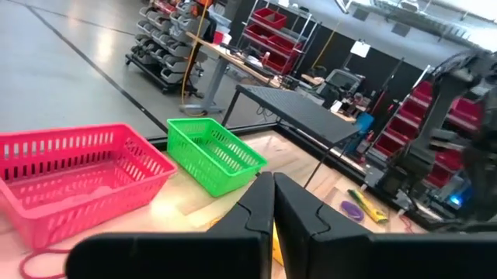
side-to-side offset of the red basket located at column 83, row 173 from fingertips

Just about 215 mm to the left.

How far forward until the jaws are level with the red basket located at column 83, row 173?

Estimated 176 mm.

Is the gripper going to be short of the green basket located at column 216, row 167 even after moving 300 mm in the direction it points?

Nope

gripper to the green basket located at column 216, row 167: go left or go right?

That's left.

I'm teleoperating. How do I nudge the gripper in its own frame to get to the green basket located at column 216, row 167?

Go 59 mm to the left, 99 mm down and 225 mm forward.

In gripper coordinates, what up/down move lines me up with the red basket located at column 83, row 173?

In the tool frame, the vertical correction needed to align with the red basket located at column 83, row 173 is 86 mm down.

